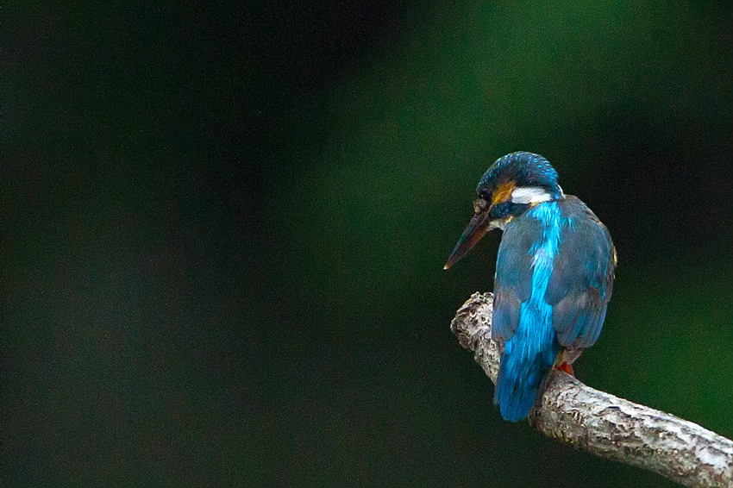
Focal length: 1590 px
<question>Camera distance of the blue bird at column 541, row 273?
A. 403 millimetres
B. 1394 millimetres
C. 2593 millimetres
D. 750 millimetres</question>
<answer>D</answer>
